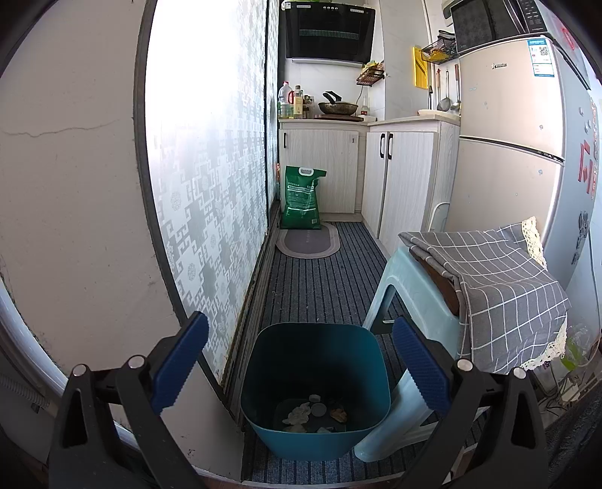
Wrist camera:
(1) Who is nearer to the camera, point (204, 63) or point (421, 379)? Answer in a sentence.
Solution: It looks like point (421, 379) is nearer.
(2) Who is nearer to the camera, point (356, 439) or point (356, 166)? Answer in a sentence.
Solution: It looks like point (356, 439) is nearer.
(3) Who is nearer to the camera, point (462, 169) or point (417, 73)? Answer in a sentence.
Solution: It looks like point (462, 169) is nearer.
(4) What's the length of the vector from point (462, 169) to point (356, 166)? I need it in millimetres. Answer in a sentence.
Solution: I get 970 millimetres.
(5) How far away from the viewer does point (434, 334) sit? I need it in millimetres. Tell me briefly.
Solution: 252 millimetres or so.
